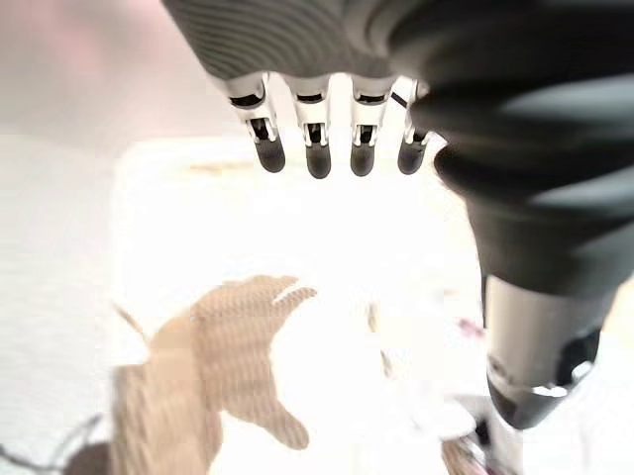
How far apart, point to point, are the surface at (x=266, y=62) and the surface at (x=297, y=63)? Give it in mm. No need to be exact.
8mm
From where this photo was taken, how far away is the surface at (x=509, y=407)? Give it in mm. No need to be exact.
116mm
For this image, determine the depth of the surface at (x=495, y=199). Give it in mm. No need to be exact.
65mm
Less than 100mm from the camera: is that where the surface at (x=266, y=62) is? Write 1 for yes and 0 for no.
1
